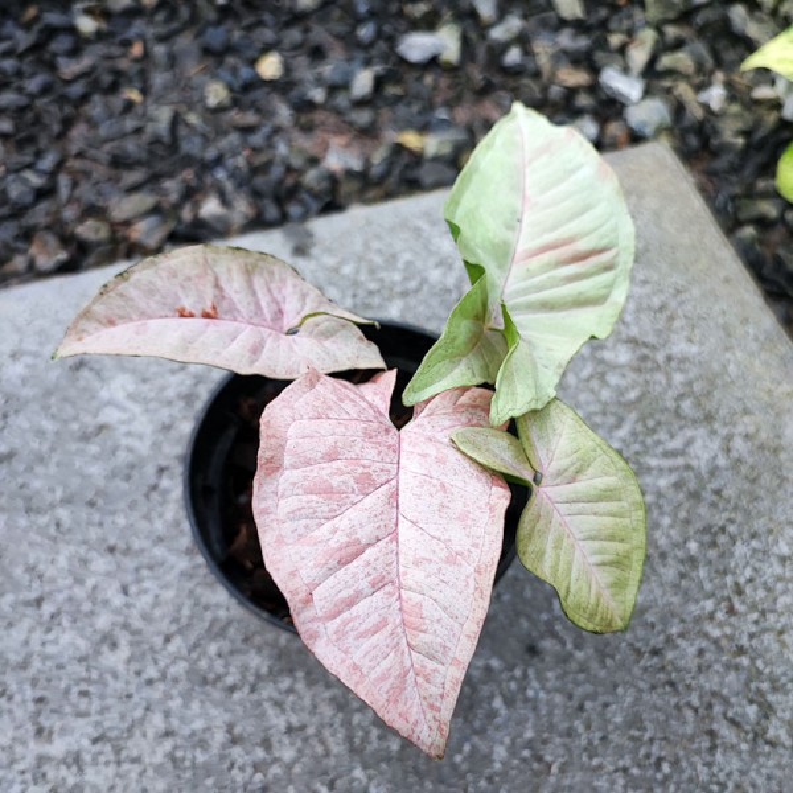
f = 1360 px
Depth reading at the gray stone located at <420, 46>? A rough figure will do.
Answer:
Roughly 62 cm from the viewpoint.
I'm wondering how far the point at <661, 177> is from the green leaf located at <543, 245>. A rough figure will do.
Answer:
It comes to 20 cm.
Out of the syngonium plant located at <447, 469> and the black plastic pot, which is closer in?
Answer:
The nearer one is the syngonium plant.
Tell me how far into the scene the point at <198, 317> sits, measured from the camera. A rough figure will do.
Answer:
That's 37 cm.
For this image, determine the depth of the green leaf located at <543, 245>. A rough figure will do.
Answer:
Estimated at 38 cm.
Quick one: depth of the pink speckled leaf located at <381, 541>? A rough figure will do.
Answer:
Depth: 34 cm.
